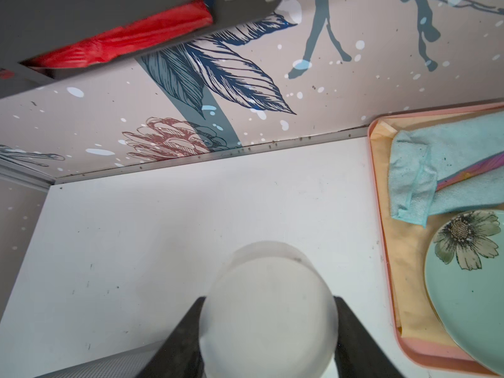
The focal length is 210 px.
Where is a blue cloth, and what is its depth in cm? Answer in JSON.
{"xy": [431, 152], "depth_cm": 36.0}
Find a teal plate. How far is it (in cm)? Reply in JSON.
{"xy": [496, 265], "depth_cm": 29.9}
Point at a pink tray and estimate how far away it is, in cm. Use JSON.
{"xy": [431, 355], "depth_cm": 29.2}
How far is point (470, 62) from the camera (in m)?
0.334
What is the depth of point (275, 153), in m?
0.466
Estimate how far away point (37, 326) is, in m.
0.470
